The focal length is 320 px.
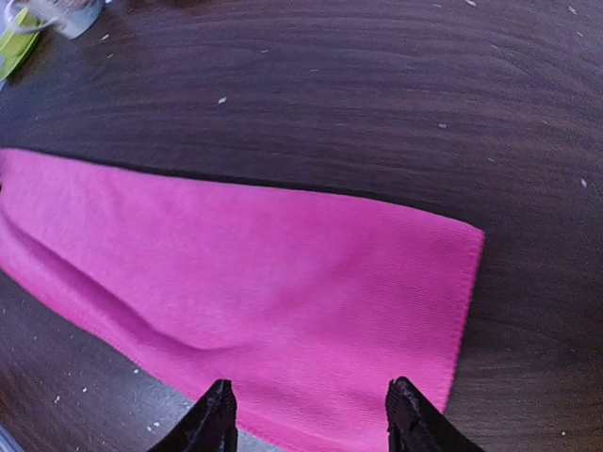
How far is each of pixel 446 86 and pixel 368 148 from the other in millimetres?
73

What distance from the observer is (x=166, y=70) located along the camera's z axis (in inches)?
9.94

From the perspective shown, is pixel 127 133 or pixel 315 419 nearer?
pixel 315 419

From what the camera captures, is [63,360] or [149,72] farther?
[149,72]

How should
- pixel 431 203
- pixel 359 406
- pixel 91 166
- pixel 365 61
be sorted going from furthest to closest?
pixel 91 166 > pixel 365 61 > pixel 431 203 > pixel 359 406

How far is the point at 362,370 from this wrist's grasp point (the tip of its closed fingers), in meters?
0.075

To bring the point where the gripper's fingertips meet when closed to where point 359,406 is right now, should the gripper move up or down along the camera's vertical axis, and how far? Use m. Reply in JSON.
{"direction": "down", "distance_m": 0.044}

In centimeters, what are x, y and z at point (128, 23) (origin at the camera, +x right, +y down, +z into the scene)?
(-21.9, -24.8, 29.7)

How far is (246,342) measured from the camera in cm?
17.8

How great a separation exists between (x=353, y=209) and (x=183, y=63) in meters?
0.205

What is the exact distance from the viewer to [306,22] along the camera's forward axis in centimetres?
22.7

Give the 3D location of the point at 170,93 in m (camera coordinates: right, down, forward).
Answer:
(-0.117, -0.112, 0.243)

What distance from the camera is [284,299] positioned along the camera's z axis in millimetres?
179

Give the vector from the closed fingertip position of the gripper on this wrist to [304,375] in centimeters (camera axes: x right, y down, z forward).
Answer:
(-0.2, 2.9, 7.2)

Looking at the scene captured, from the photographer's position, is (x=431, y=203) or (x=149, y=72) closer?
(x=431, y=203)

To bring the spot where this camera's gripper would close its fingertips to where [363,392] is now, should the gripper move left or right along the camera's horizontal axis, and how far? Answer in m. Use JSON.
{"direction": "right", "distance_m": 0.029}

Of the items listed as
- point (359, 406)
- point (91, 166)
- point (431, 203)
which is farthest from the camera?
point (91, 166)

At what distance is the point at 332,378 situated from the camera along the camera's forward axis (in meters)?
0.160

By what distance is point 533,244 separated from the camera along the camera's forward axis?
155mm

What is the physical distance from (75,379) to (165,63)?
30.0cm

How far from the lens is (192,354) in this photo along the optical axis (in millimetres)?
183

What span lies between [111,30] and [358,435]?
48.5 cm

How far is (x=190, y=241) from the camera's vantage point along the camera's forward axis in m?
0.201

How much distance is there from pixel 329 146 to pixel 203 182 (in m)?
0.088

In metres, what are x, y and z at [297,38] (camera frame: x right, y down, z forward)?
(-0.007, -0.148, 0.225)

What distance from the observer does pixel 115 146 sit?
24.5 centimetres

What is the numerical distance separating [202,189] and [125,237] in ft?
0.243
